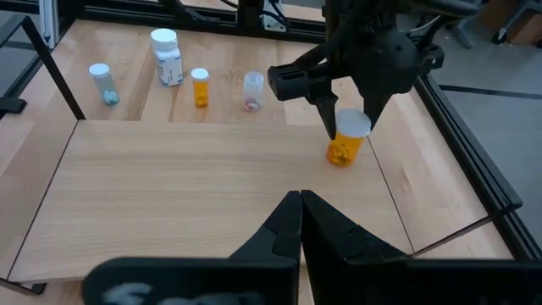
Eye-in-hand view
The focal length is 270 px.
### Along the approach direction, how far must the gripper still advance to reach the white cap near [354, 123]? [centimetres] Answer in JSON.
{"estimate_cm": 22.9}

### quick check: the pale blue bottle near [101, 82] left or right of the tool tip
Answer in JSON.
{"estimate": "left"}

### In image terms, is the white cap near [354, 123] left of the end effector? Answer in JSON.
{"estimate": false}

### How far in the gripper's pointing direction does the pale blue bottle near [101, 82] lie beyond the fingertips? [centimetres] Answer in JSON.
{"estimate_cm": 31.9}

